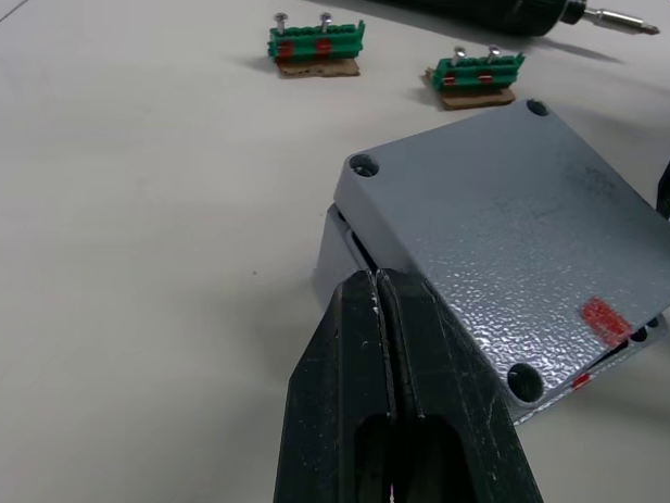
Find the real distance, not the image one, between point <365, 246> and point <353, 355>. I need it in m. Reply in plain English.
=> Just about 0.050 metres.
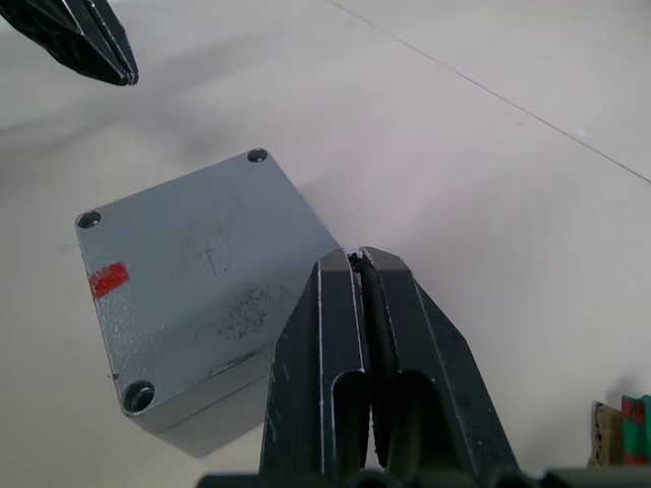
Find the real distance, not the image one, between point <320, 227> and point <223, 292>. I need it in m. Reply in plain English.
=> Just about 0.036 metres.
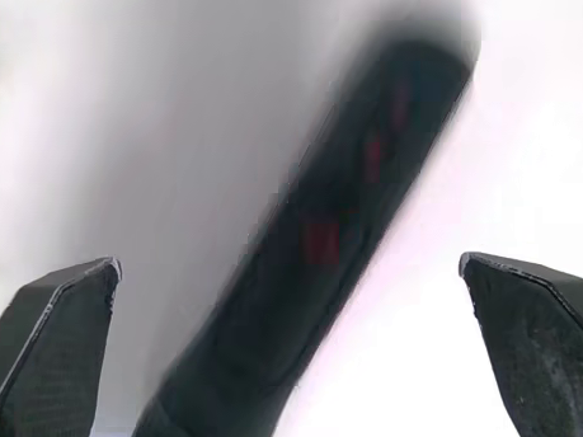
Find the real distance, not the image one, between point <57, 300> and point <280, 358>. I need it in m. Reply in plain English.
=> Just about 0.091 metres.
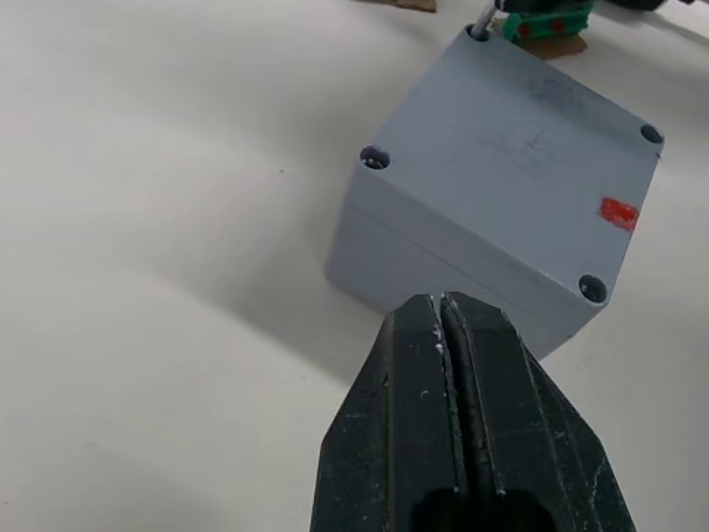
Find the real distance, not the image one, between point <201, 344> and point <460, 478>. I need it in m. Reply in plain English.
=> Just about 0.118 metres.
